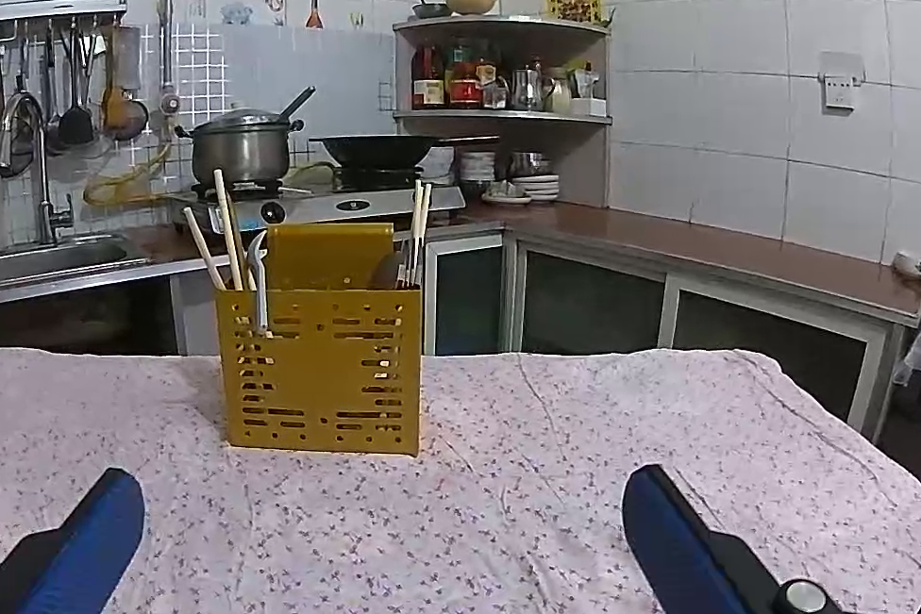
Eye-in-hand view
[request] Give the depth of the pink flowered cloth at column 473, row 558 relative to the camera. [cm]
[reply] 31.6
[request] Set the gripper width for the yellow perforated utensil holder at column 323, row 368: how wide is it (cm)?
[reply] 14.9
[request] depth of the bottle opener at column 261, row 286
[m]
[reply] 0.408
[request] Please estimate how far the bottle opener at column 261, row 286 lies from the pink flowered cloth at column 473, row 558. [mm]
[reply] 231
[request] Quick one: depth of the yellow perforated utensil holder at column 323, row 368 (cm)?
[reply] 42.3
